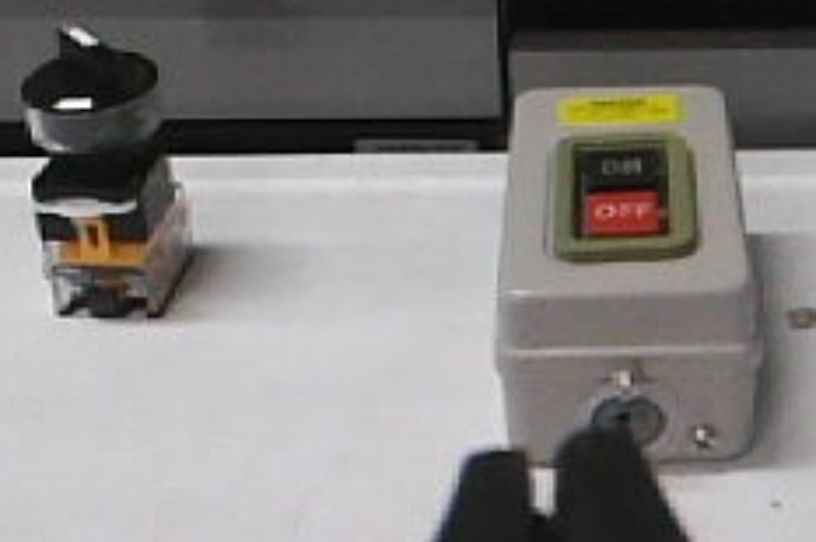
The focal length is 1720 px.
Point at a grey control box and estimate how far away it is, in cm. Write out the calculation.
Position in the image: (628, 284)
Endpoints: (499, 274), (751, 274)
Size in the image = 751 - 499 = 252 px
Physical size ~ 5.6 cm
Distance from the camera = focal length * physical size / size in the image = 1720 * 5.6 / 252 = 38.2 cm
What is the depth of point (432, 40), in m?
0.527
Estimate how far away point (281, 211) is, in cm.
50.7
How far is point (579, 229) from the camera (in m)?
0.393
